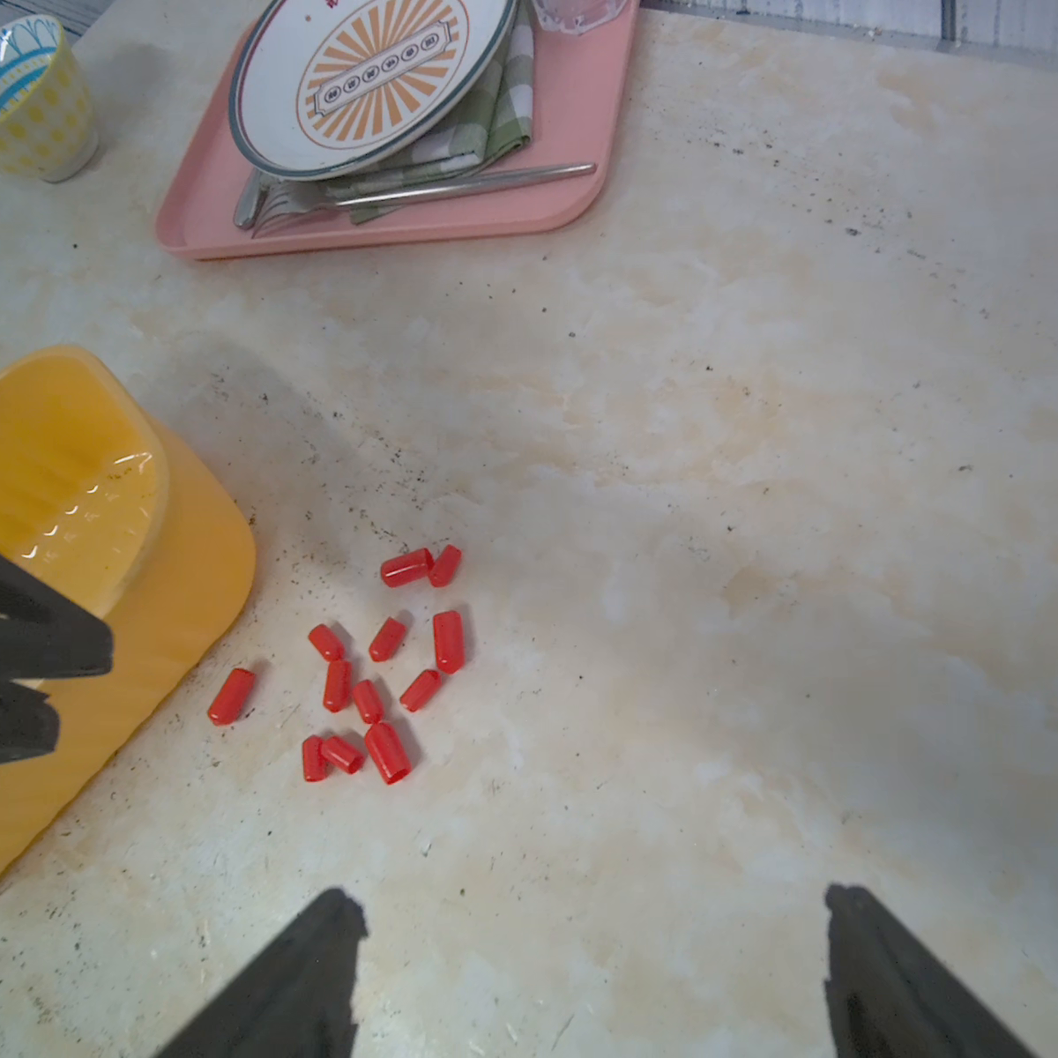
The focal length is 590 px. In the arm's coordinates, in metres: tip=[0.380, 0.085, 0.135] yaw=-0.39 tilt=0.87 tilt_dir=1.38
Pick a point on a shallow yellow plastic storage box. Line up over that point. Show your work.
Shallow yellow plastic storage box: at (191, 622)
Going straight down, the gripper lands at: (680, 850)
Offset right in the picture: about -0.200 m
Offset up in the picture: about 0.078 m
Picture right, in the arm's axes = (cos(yaw), sin(yaw)) = (cos(-0.39), sin(-0.39)) = (0.925, -0.380)
Picture up, in the arm's axes = (-sin(yaw), cos(yaw)) = (0.380, 0.925)
Move = offset right * picture right + offset up * picture up = -0.200 * (0.925, -0.380) + 0.078 * (0.380, 0.925) = (-0.155, 0.148) m
Goal = tip + move = (0.380, 0.085) + (-0.155, 0.148) = (0.225, 0.233) m
Length of the move = sqrt((-0.155)^2 + 0.148^2) = 0.214 m
Already lined up (within 0.02 m)? 0.214 >= 0.02, so no
